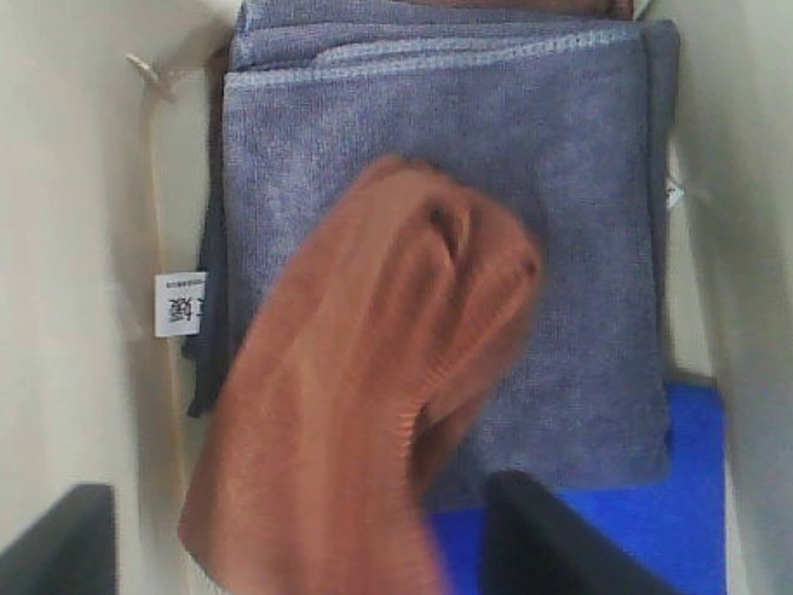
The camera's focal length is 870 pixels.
Query: How far sideways, vertically and forward or back is the folded grey-blue towel at (x=568, y=158) from the tool tip, in inches? Return JSON. Positive means left and down and forward.
Result: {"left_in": -4.0, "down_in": -0.6, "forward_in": 7.9}
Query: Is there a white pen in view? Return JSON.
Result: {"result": false}
